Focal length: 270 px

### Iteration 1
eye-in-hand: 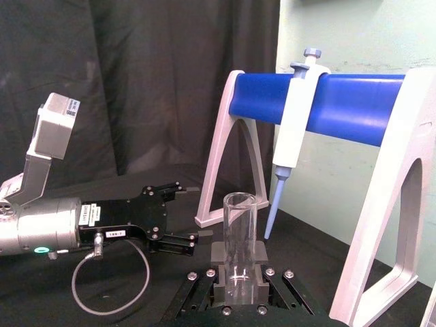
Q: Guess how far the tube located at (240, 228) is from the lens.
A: About 13.5 centimeters
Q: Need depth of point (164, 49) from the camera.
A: About 69.2 centimeters
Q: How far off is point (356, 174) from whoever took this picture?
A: About 71.3 centimeters
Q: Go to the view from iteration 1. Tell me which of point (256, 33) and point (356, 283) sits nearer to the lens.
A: Point (356, 283)
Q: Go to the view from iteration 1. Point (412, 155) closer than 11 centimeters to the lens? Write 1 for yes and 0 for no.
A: 0

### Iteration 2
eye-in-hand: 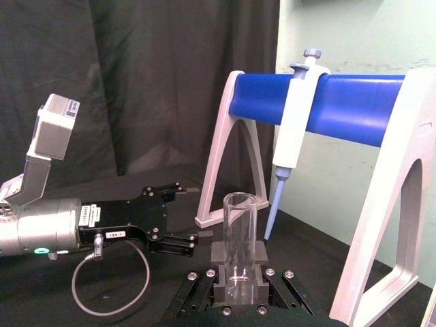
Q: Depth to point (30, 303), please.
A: About 33.1 centimeters
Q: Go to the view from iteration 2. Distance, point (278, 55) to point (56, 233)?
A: About 76.2 centimeters
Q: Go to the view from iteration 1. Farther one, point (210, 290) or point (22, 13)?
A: Point (22, 13)

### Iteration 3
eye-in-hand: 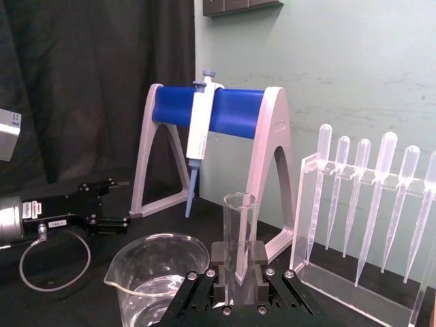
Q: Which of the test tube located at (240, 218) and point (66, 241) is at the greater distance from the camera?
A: Point (66, 241)
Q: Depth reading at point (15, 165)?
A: About 67.5 centimeters
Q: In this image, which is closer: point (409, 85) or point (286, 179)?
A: Point (286, 179)
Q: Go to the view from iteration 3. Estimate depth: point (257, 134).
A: About 35.9 centimeters
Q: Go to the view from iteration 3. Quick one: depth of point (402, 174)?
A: About 28.6 centimeters
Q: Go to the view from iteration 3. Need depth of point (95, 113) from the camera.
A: About 78.6 centimeters
